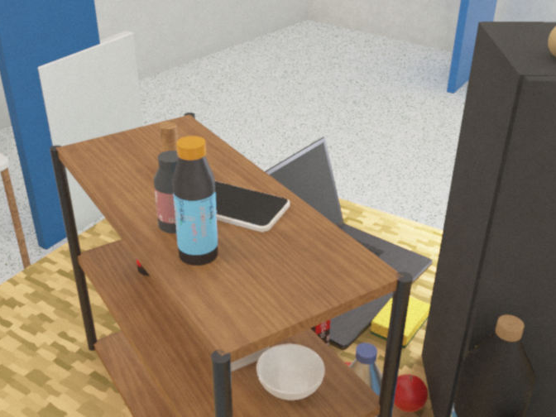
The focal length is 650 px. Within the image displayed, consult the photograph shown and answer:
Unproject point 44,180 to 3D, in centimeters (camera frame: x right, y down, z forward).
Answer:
(-88.2, -10.5, 242.1)

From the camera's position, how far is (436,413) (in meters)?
1.059

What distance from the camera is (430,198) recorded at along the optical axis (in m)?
2.907

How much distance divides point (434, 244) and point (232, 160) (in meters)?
0.706

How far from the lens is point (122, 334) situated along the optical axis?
3.951 ft

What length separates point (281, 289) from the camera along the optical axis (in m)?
0.697

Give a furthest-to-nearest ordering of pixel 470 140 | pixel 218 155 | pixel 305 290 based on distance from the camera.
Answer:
pixel 218 155
pixel 470 140
pixel 305 290

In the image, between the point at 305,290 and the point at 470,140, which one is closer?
the point at 305,290

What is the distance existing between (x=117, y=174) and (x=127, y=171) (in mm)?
16

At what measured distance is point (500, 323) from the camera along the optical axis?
31.80 inches

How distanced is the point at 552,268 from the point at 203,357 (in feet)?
1.513

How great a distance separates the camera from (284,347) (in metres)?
0.862

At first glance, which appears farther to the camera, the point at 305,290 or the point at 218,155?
the point at 218,155

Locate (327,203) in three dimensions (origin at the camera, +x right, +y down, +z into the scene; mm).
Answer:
(111, -10, 1490)

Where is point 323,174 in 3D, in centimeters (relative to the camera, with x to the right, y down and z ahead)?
(10.3, -7.5, 147.5)

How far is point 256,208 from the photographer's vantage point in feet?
2.690

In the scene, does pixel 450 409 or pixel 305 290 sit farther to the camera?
pixel 450 409

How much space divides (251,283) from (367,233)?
2.736 feet

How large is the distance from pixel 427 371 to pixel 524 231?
427mm

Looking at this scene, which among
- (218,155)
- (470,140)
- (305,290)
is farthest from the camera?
(218,155)

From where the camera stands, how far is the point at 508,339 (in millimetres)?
804

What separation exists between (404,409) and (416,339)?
0.628 feet

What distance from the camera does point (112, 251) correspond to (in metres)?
1.091
